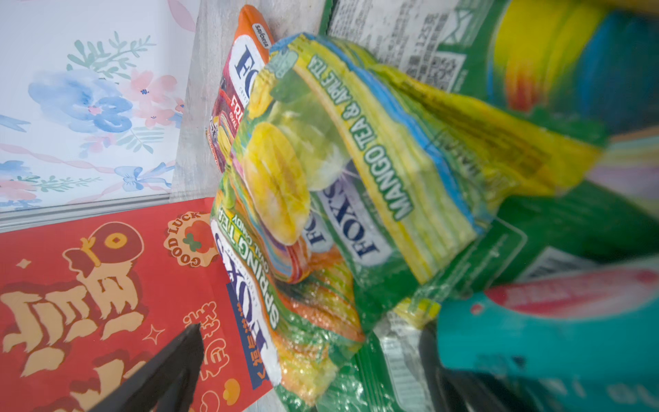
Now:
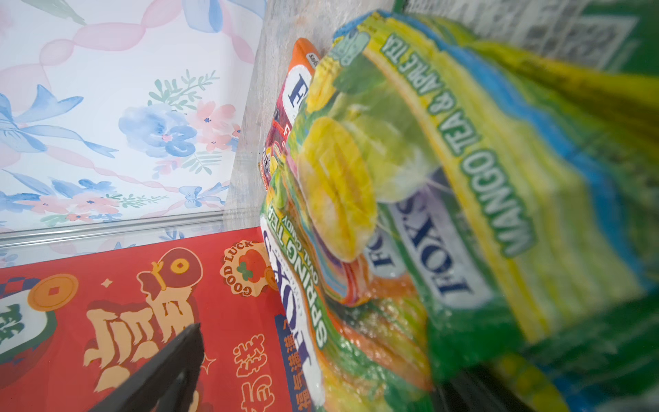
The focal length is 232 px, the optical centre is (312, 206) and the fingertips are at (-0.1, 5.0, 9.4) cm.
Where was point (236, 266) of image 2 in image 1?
[182, 238]
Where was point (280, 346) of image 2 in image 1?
[233, 310]
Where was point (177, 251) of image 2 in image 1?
[112, 225]
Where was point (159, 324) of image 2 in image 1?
[96, 301]
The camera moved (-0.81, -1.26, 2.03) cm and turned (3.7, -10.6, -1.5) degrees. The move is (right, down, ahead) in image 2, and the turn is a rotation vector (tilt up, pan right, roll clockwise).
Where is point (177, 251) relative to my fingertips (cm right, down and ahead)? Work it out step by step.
Match in image 1: (112, 225)
Lens distortion: small, but non-square pixels can throw off triangulation
Depth by eye ≈ 21.9 cm
Right of the camera ≈ -12.6 cm
Down from the camera ≈ 4.0 cm
From the fingertips = (right, down, depth) - fingertips = (-12.6, 4.0, 21.9) - (-0.1, 5.0, 9.4) = (-12.5, -1.0, 12.5) cm
Would the fingertips close on that exact spot? no
